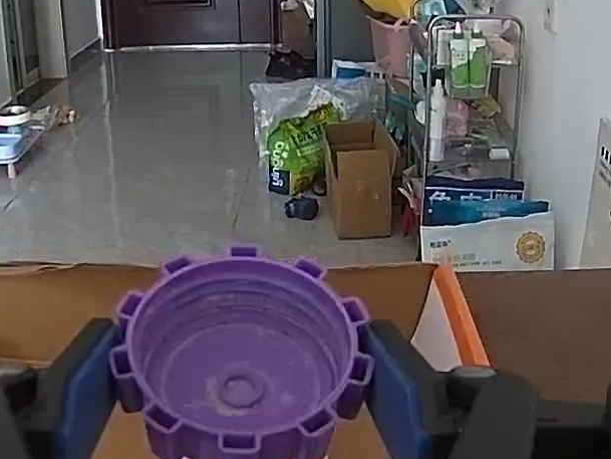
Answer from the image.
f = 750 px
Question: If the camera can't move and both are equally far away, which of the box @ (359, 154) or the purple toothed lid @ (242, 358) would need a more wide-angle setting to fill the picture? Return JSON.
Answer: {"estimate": "the box"}

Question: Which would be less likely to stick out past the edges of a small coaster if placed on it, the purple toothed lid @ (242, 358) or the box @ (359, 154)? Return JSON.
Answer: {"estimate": "the purple toothed lid"}

